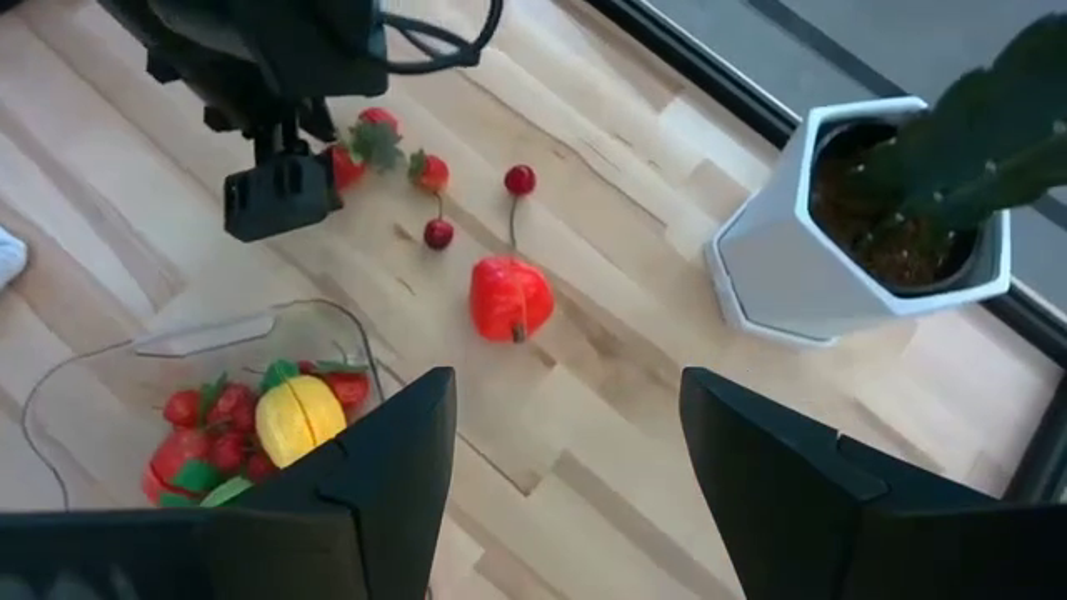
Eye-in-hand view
If this photo were rotated a quarter turn anticlockwise, which part would the white pot located at (802, 297) end up in, bottom or top?
top
Sweeping sideways from the photo's centre, which direction gets you to the white pot located at (802, 297) before you hit the edge, left or right?
right
